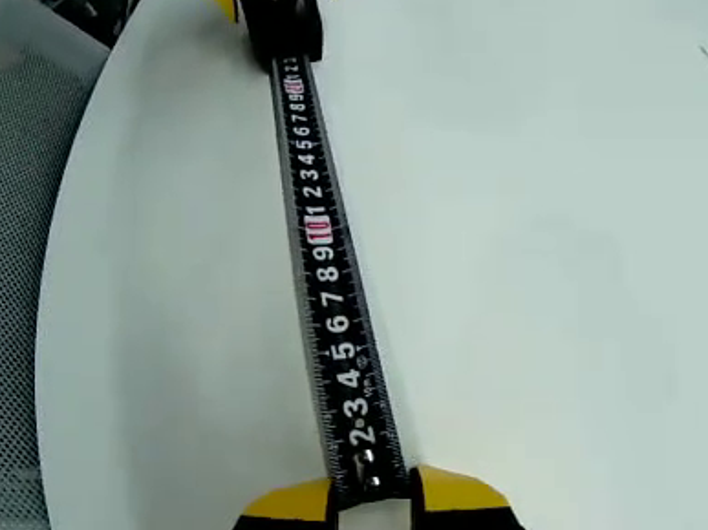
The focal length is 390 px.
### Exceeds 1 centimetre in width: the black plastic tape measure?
Yep.

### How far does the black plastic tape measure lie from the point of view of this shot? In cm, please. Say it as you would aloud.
Twelve centimetres.

